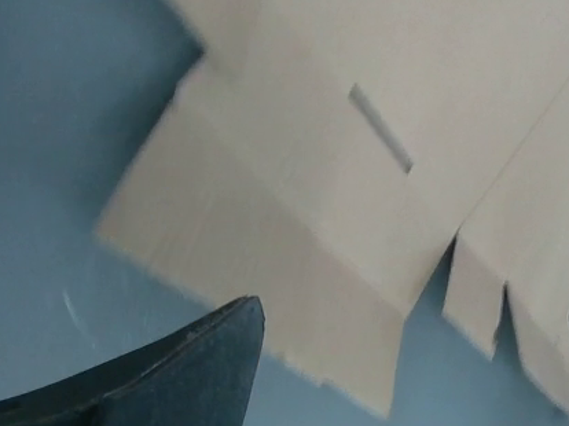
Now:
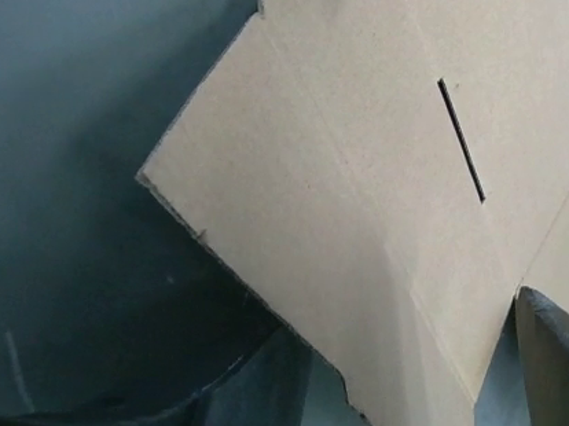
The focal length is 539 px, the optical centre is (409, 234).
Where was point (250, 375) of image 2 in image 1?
on the gripper
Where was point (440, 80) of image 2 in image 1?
[351, 91]
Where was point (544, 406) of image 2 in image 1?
on the gripper
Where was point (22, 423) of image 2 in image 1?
on the gripper
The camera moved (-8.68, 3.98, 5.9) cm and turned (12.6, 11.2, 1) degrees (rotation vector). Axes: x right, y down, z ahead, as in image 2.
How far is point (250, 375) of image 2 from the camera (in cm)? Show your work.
In image 1: it moves with the camera, so can't triangulate
Estimated depth ≈ 9.8 cm
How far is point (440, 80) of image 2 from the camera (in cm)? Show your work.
In image 1: (351, 91)
Lens distortion: small
Without the rotation = (351, 91) rotated by (-12.6, -11.2, -1) degrees = (243, 212)
Shift in x = 243 - 440 = -197 px
Pixels from centre = 243 - 409 = -166 px
Depth = (focal length * move right - pixels from centre * move ahead) / shift = (539 * (-8.68) - (-166) * 5.9) / (-197) = (-4678.52 - (-979.4)) / (-197) = -3699.12 / (-197) = 18.8 cm
